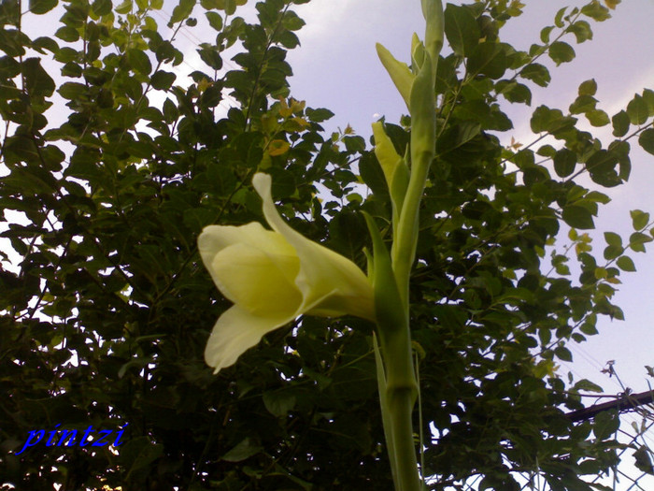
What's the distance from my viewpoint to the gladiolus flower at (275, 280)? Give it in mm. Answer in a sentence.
The gladiolus flower at (275, 280) sits 398 millimetres from the camera.
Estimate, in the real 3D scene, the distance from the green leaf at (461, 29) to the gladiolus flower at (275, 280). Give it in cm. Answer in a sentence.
The segment joining the green leaf at (461, 29) and the gladiolus flower at (275, 280) has a length of 36.7 centimetres.
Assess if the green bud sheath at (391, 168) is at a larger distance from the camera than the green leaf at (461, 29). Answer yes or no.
no
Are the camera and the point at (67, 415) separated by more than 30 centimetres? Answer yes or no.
yes
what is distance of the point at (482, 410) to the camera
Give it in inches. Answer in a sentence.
The distance between the lens and the point at (482, 410) is 30.2 inches.
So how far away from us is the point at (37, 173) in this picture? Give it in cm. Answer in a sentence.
The point at (37, 173) has a depth from the camera of 67.2 centimetres.
